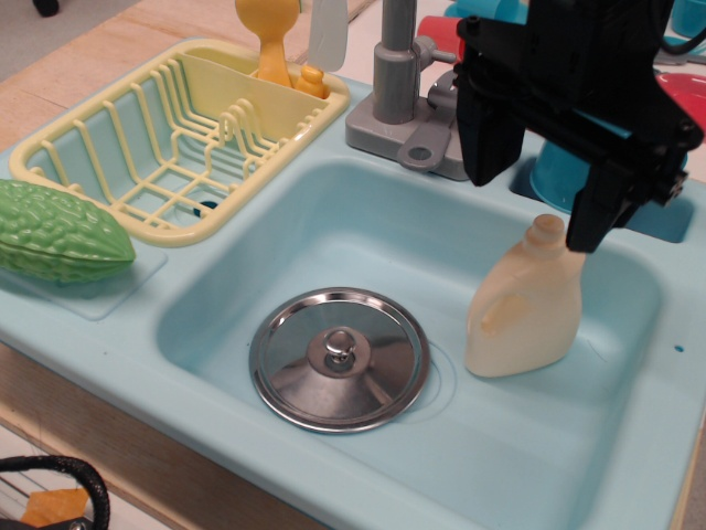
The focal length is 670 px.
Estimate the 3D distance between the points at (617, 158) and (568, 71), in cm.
3.4
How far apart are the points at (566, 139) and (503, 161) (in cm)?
5.1
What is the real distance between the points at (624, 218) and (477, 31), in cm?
9.4
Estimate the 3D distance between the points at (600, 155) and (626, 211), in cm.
3.6
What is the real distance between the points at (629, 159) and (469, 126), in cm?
6.9
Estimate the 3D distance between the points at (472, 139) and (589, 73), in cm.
6.6
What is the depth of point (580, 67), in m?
0.219
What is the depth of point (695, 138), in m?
0.212
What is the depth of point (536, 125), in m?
0.258
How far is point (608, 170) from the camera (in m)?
0.229
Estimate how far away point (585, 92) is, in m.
0.225
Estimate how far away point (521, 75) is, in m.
0.242
